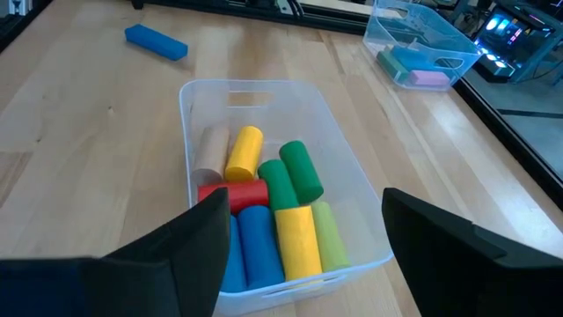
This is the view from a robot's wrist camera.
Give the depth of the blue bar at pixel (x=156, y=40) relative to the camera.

Roughly 419mm

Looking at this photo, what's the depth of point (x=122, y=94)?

Roughly 350mm

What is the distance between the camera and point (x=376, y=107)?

Roughly 448mm

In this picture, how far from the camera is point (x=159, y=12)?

Roughly 509mm

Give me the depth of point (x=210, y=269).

Roughly 82mm

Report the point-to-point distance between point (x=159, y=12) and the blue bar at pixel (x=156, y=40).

Roughly 129mm

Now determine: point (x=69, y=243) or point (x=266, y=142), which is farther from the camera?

Point (x=266, y=142)

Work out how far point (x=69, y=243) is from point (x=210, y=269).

Roughly 209mm

